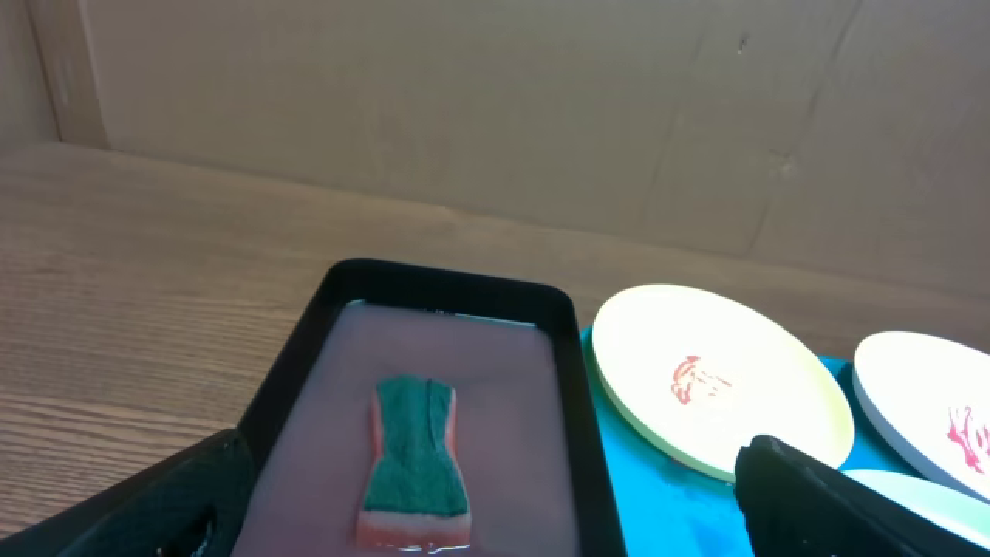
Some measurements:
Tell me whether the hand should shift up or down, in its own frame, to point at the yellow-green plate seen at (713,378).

down

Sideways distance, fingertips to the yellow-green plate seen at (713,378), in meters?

right by 0.162

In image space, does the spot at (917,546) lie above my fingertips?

No

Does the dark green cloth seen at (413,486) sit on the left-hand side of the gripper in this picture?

Yes

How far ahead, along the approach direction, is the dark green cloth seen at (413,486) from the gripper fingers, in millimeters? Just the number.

104

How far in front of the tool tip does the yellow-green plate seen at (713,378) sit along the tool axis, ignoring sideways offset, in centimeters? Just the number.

23.3

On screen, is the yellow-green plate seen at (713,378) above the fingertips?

Yes

